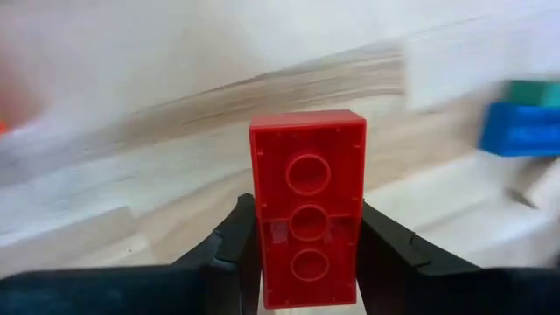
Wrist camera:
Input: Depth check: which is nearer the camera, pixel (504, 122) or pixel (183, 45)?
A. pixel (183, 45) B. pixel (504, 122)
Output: A. pixel (183, 45)
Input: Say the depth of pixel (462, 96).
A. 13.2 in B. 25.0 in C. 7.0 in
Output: C. 7.0 in
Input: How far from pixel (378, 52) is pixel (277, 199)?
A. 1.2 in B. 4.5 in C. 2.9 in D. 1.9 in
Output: B. 4.5 in
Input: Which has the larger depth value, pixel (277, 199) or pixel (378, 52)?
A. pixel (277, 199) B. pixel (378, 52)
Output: B. pixel (378, 52)
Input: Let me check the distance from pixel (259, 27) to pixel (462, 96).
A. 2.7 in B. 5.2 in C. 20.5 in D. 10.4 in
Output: B. 5.2 in
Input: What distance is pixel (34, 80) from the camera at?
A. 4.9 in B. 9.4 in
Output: A. 4.9 in
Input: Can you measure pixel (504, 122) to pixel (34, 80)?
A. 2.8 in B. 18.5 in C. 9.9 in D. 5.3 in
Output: C. 9.9 in
